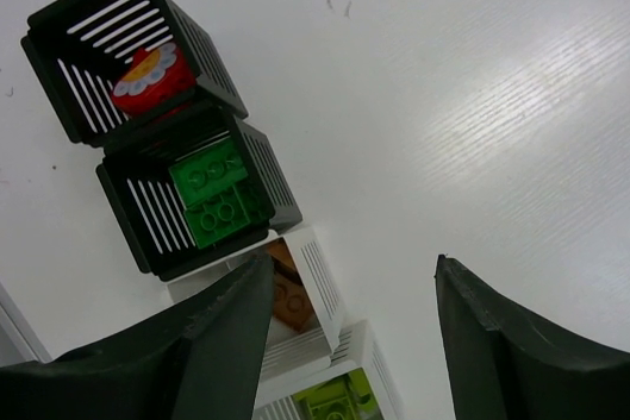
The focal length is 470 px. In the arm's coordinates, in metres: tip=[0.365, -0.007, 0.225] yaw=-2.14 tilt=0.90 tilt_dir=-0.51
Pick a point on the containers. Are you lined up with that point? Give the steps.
Containers: pixel (148, 221)
Going straight down, the gripper lands at: (383, 241)
Error right in the image ≈ -0.139 m
Error up in the image ≈ 0.017 m
Image right, in the arm's axes = (cos(yaw), sin(yaw)) = (cos(-2.14), sin(-2.14)) = (-0.539, -0.842)
Image up, in the arm's axes = (-sin(yaw), cos(yaw)) = (0.842, -0.539)
Move = error right × image right + error up × image up = -0.139 × (-0.539, -0.842) + 0.017 × (0.842, -0.539) = (0.089, 0.108) m
Goal = tip + move = (0.365, -0.007) + (0.089, 0.108) = (0.454, 0.101) m
Distance to move = √(0.089² + 0.108²) = 0.140 m
Lined up (within 0.02 m)? 0.140 ≥ 0.02, so no
